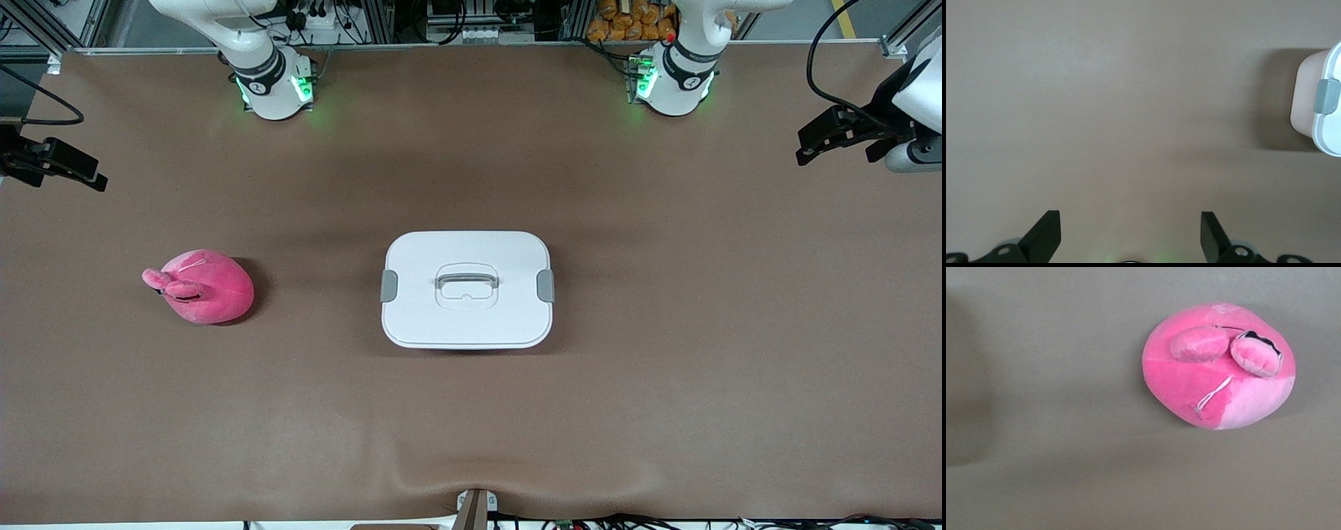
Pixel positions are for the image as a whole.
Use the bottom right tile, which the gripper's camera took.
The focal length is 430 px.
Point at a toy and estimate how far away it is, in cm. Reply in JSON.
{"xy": [1218, 364], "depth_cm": 45.6}
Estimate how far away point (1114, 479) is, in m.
0.645
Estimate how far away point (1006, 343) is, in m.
0.605
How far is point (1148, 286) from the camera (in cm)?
58.5
